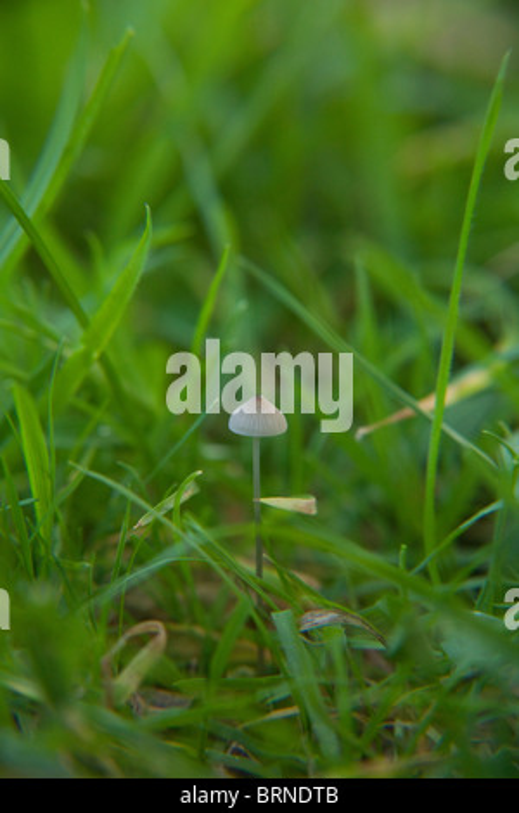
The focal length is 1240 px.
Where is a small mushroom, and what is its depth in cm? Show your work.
Position in the image: (256, 429)
Opposite edges: (260, 395), (260, 668)
Apparent size = 668 − 395 = 273 px
Actual size ≈ 5.2 cm
Distance from the camera = focal length × actual size / apparent size = 1240 × 5.2 / 273 = 23.6 cm
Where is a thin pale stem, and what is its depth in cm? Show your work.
Position in the image: (258, 530)
Opposite edges: (255, 438), (262, 670)
Apparent size = √((262 − 255)² + (670 − 438)²) = 232 px
Actual size ≈ 4.5 cm
Distance from the camera = focal length × actual size / apparent size = 1240 × 4.5 / 232 = 24.1 cm
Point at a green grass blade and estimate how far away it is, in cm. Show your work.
Position in the image: (455, 319)
Opposite edges: (435, 578), (507, 54)
Apparent size = √((507 − 435)² + (578 − 54)²) = 529 px
Actual size ≈ 10.3 cm
Distance from the camera = focal length × actual size / apparent size = 1240 × 10.3 / 529 = 24.1 cm
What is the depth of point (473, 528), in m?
0.296
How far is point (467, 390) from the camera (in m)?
0.296
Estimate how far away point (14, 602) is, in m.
0.225
